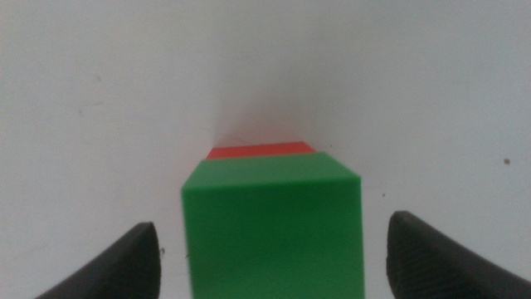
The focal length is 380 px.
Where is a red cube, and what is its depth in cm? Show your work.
Location: (259, 149)
Opposite edges: (208, 154), (310, 146)
Size in pixels = sqrt((310 - 208)**2 + (154 - 146)**2) = 102 px
Physical size ~ 5.2 cm
Distance from the camera = focal length * physical size / size in pixels = 380 * 5.2 / 102 = 19.4 cm
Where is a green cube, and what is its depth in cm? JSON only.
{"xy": [274, 224], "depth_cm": 11.9}
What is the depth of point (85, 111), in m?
0.18
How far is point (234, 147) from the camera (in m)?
0.19
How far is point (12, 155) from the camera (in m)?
0.18
